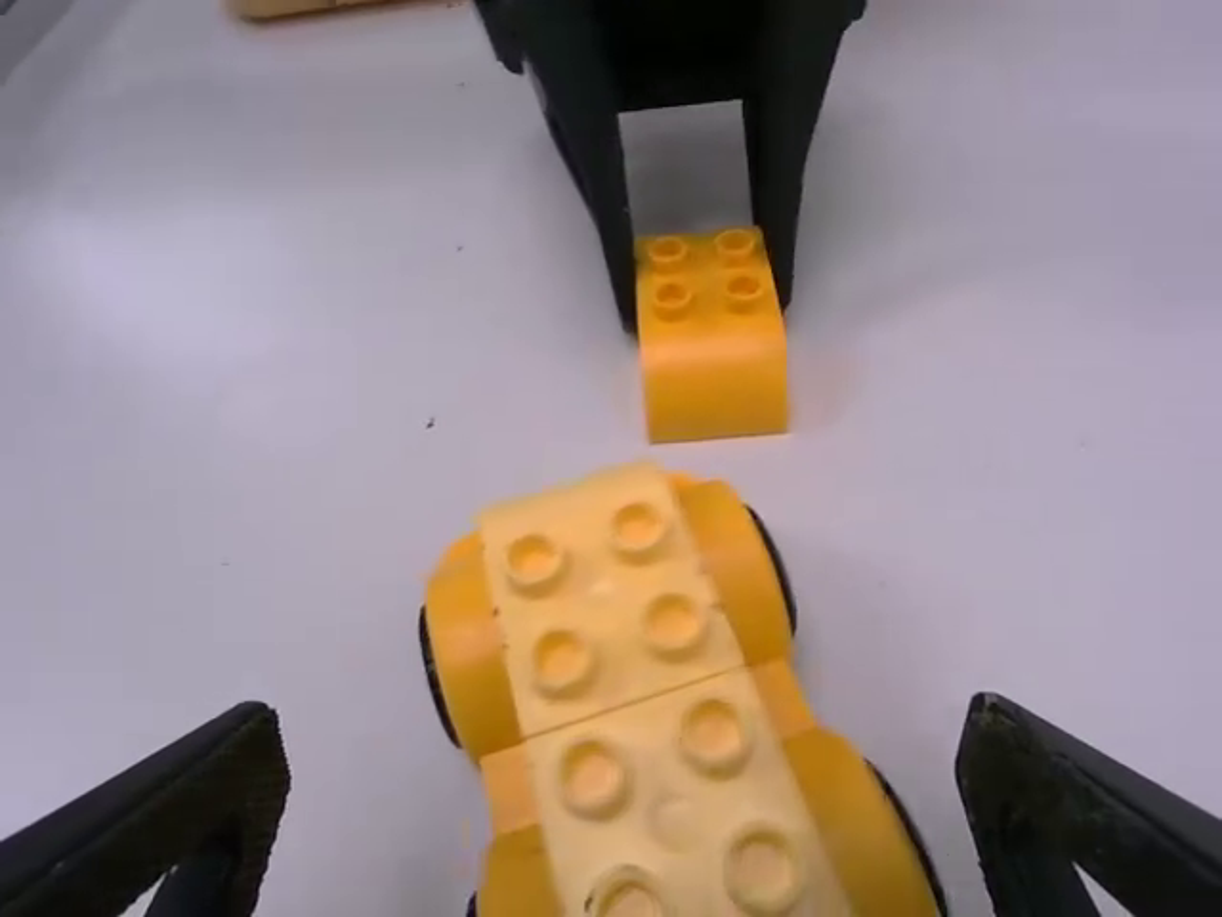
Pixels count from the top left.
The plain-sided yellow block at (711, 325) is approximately 3.2 cm in width.
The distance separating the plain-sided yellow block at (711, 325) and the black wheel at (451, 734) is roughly 10.0 cm.
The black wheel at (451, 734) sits 12.5 cm from the camera.
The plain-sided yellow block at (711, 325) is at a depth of 16.7 cm.
